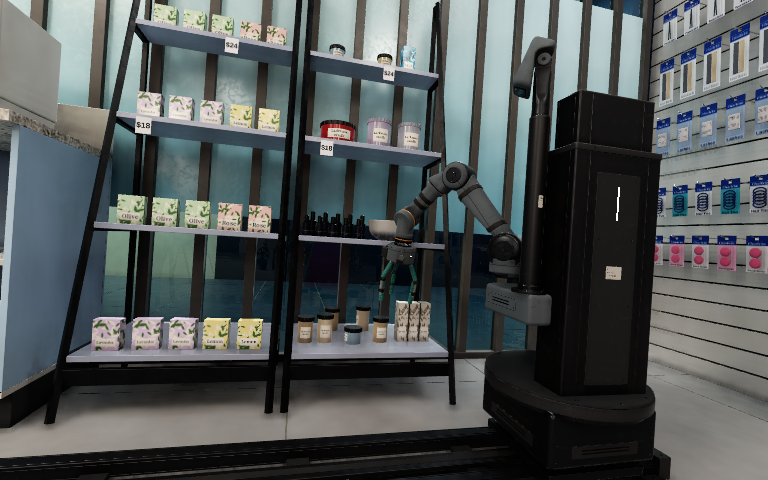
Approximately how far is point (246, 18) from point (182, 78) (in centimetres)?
40.7

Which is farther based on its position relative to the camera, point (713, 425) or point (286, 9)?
point (286, 9)

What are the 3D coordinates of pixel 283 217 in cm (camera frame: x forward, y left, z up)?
(135.2, 37.4, 8.4)

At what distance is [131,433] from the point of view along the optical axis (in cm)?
104.2

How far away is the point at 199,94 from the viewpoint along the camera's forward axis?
1637 millimetres

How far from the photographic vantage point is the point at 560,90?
6.845 feet

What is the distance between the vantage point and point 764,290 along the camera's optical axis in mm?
1634

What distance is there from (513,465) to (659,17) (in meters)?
2.664

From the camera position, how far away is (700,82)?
1.955m

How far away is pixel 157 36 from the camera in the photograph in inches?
58.22

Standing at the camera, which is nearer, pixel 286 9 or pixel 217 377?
pixel 217 377

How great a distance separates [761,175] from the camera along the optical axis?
5.100ft

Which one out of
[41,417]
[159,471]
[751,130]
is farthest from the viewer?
[751,130]

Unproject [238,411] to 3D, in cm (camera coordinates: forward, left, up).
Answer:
(121.0, 48.5, -57.2)

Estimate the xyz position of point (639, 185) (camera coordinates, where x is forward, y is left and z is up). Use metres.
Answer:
(0.921, -0.648, 0.138)

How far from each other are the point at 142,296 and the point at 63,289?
352mm

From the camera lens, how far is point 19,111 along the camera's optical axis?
1.111m

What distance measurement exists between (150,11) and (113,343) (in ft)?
4.411

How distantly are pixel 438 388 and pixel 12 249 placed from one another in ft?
4.834

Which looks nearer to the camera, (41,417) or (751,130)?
(41,417)

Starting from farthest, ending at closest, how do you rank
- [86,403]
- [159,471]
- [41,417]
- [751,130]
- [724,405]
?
[751,130], [724,405], [86,403], [41,417], [159,471]

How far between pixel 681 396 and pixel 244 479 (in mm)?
1809

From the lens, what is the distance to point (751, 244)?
5.168ft
